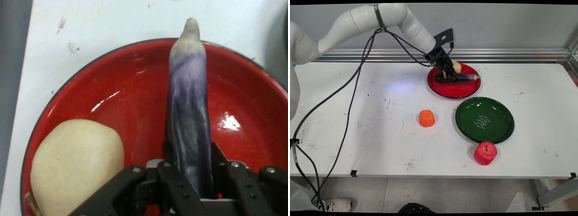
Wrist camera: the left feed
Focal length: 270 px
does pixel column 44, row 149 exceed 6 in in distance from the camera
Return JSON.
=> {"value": true}
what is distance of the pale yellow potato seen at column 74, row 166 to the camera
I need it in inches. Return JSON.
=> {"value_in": 8.6}
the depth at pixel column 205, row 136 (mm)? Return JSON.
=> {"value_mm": 163}
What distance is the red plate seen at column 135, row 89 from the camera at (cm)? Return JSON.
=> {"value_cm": 28.1}
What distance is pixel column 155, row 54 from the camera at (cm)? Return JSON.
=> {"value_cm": 26.6}
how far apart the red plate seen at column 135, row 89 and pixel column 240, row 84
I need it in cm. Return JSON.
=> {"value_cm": 10.3}
